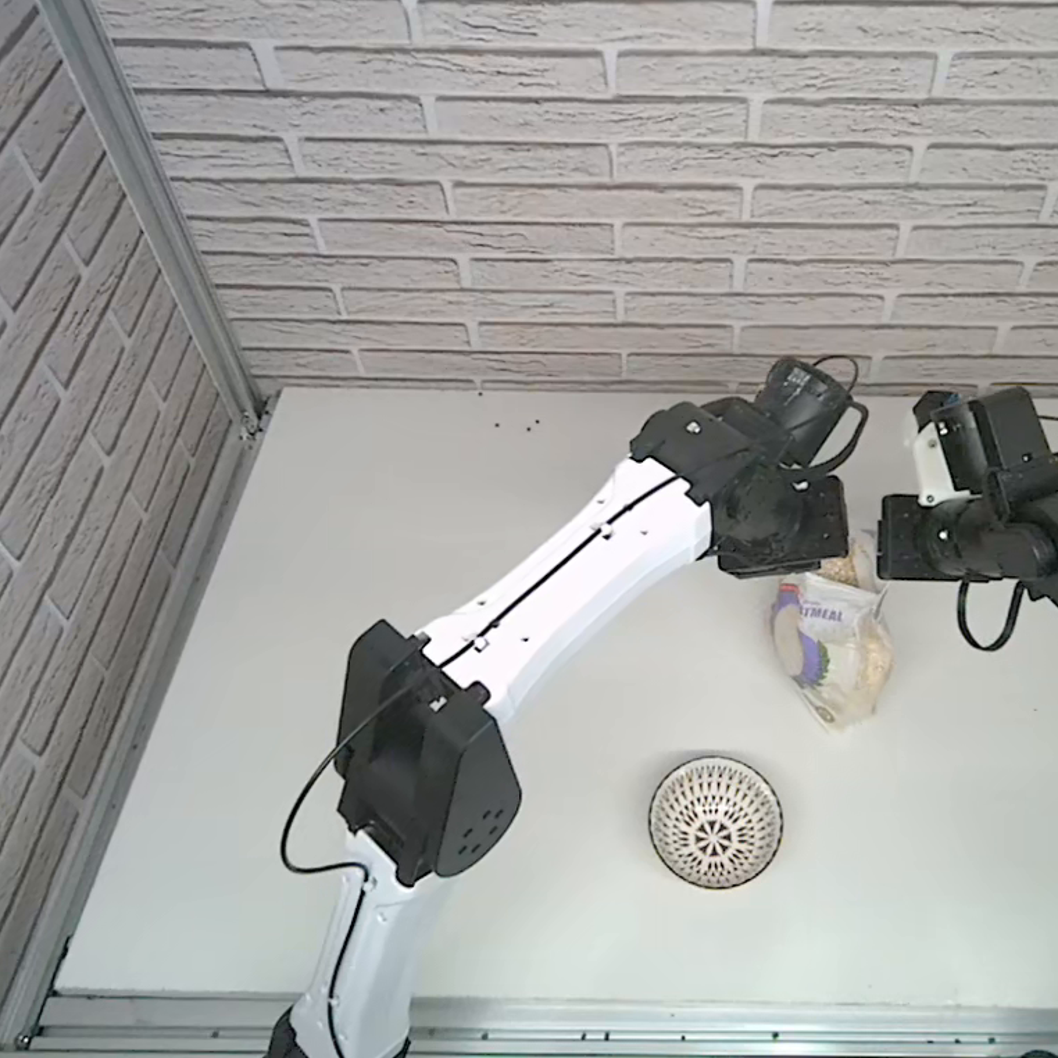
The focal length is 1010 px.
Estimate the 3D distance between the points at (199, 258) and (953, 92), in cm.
80.1
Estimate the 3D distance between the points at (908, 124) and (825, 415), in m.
0.444
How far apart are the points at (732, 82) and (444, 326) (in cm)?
43.6
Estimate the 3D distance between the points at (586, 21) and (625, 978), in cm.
82.7
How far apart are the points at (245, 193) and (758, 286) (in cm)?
55.1
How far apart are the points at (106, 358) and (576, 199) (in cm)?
48.4
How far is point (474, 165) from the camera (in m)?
1.006
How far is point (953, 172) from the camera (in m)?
1.019
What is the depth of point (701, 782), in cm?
89.0
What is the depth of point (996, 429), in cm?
64.9
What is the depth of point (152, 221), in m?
1.033
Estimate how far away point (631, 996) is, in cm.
81.4
